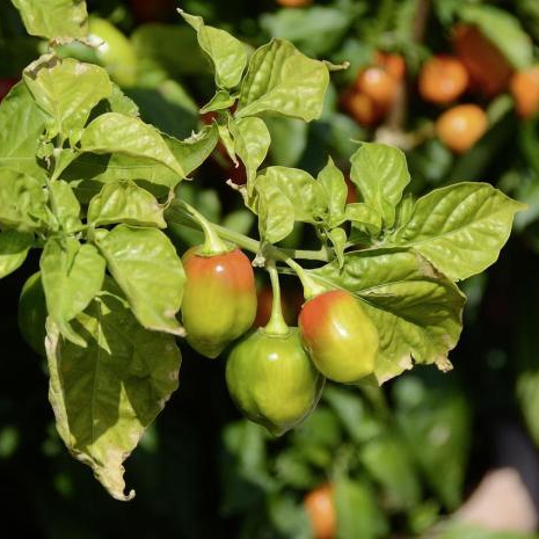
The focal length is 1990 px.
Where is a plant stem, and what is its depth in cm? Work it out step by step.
Location: (241, 238)
Endpoints: (167, 212), (327, 261)
Apparent span = √((327 − 167)² + (261 − 212)²) = 167 px
Real span ≈ 5.3 cm
Distance = focal length × real span / apparent span = 1990 × 5.3 / 167 = 63.2 cm
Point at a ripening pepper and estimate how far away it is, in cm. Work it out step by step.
Location: (274, 379)
Endpoints: (250, 334), (296, 424)
Apparent span = √((296 − 250)² + (424 − 334)²) = 101 px
Real span ≈ 3.2 cm
Distance = focal length × real span / apparent span = 1990 × 3.2 / 101 = 63.0 cm
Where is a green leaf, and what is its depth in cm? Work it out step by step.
Location: (109, 387)
Endpoints: (104, 487), (118, 299)
Apparent span = √((118 − 104)² + (487 − 299)²) = 189 px
Real span ≈ 5.8 cm
Distance = focal length × real span / apparent span = 1990 × 5.8 / 189 = 61.1 cm
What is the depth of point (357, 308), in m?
0.612
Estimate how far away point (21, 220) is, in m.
0.571
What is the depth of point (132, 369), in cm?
61.1
